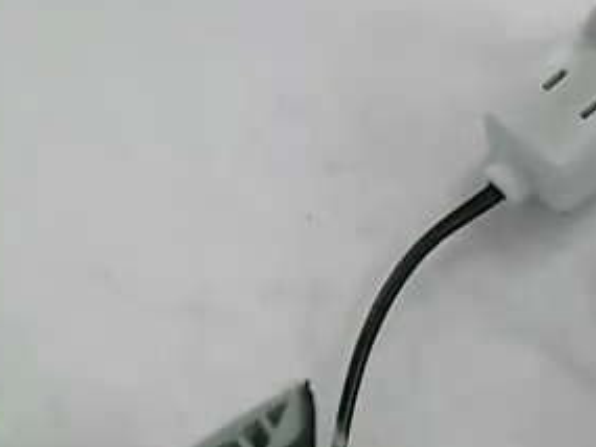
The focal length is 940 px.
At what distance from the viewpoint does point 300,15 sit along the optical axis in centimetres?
26.3

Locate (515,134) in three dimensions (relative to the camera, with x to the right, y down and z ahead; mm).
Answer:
(50, -20, 214)

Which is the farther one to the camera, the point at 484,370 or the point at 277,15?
the point at 277,15

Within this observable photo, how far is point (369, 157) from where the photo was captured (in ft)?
0.779

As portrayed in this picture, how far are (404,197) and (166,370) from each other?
0.235 feet

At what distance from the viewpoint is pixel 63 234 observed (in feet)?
0.844

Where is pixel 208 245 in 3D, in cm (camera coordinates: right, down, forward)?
(-2.3, 0.6, 24.2)

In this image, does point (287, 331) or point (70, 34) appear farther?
point (70, 34)

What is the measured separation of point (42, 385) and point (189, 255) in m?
0.048

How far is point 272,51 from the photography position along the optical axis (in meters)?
0.261

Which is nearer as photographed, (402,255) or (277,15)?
(402,255)

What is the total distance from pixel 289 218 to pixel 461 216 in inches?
1.78

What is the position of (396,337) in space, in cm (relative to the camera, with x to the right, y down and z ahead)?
(2.3, 2.6, 21.6)

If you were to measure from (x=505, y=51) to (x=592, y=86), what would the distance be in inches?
1.27

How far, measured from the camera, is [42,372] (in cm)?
24.1

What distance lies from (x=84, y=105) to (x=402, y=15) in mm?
93

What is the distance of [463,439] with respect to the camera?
20.3cm

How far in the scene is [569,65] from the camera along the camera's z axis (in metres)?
0.215

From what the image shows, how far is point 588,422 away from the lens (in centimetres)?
19.8

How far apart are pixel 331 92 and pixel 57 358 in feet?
0.319

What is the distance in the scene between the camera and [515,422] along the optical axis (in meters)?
0.201
